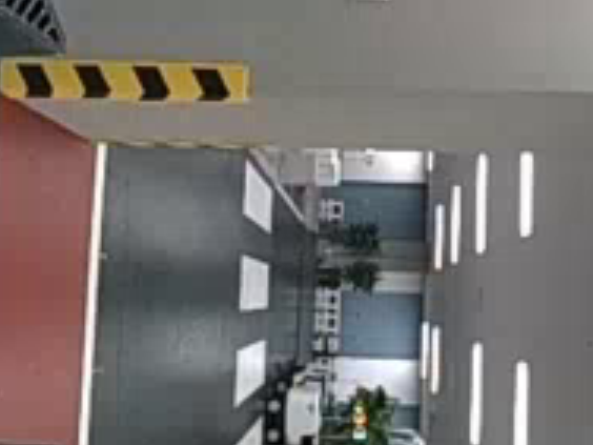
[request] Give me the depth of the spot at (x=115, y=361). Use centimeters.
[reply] 347.5 cm
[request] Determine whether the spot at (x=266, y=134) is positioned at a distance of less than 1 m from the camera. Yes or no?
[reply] no
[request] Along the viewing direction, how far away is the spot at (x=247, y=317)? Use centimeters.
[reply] 704.7 cm
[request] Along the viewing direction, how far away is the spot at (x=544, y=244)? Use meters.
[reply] 5.711 m
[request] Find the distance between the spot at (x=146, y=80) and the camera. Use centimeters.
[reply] 214.3 cm
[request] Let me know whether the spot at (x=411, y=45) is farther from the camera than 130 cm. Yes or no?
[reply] yes
